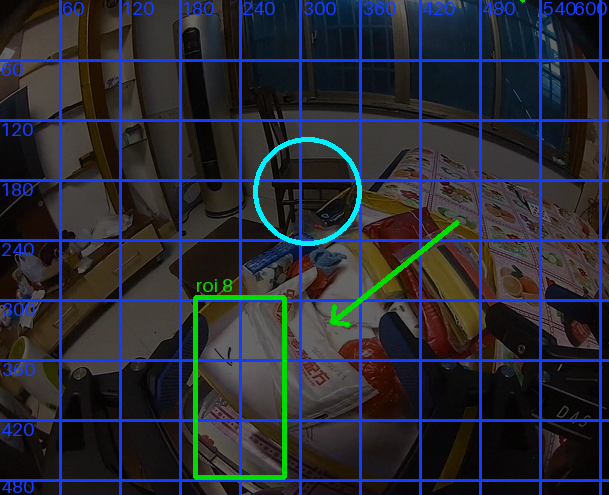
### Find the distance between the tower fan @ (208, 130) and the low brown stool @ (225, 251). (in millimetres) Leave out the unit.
1161

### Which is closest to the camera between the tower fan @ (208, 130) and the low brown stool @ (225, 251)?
low brown stool

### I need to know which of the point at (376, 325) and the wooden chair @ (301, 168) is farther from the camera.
wooden chair @ (301, 168)

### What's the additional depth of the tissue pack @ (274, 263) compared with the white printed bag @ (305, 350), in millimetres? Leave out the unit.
54

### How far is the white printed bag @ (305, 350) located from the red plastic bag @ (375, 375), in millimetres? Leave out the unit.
49

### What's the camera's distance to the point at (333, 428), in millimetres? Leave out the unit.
129

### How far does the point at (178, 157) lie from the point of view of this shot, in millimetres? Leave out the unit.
1687

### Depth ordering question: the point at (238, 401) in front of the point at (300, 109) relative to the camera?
yes

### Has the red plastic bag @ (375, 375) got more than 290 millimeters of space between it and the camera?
no

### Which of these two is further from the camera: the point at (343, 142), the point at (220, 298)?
point at (343, 142)

